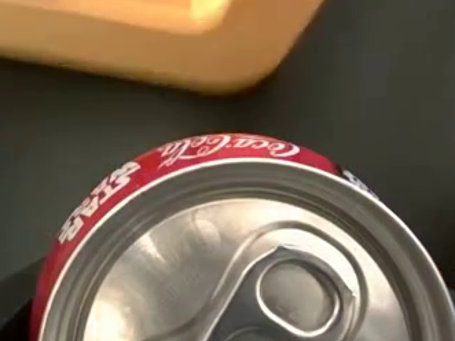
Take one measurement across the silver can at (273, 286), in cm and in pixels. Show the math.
Actual size ~ 6.0 cm
Opposite edges: (39, 286), (443, 286)
Size in the image = 443 - 39 = 404 px
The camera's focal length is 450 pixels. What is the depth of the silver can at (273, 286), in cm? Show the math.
Distance from the camera = focal length * actual size / size in the image = 450 * 6.0 / 404 = 6.7 cm
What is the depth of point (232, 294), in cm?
6.6
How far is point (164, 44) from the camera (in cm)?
20.1
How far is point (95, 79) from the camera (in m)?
0.264
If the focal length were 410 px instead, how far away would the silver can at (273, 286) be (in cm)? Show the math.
Distance from the camera = focal length * actual size / size in the image = 410 * 6.0 / 404 = 6.1 cm
